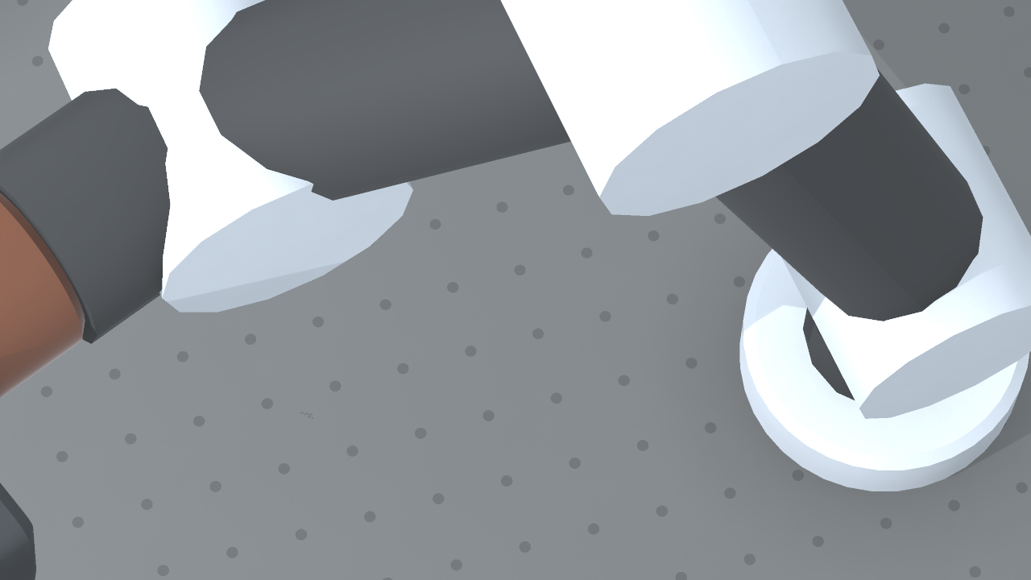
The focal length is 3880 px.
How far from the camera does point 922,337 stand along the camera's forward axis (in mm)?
1246

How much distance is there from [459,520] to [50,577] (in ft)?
0.481

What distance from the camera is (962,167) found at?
1.267m

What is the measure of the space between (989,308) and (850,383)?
0.184ft

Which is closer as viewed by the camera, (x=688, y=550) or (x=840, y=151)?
(x=840, y=151)

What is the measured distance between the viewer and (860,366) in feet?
4.141

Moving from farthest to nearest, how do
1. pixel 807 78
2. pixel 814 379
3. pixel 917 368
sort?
pixel 814 379
pixel 917 368
pixel 807 78

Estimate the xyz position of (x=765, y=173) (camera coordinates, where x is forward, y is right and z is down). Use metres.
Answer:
(1.006, 0.065, -0.030)

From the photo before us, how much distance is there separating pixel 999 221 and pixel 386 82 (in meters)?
0.311

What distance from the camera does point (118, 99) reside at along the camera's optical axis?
1085mm

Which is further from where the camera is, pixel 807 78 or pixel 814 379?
pixel 814 379

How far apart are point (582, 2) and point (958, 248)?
12.14 inches

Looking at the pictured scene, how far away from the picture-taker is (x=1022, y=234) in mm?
1271

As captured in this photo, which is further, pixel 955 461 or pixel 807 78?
pixel 955 461

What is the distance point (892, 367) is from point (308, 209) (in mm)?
251

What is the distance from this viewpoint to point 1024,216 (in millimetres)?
1419

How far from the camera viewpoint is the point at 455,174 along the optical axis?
1.426m

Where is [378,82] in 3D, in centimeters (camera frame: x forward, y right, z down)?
(102.1, -3.6, -5.5)

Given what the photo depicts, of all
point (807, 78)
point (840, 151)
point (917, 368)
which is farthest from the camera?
point (917, 368)

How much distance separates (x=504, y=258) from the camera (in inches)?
55.72

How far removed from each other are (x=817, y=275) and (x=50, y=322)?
252 mm

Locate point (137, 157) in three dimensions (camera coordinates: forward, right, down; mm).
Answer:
(1075, -105, -37)

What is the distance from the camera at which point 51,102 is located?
1.436 meters
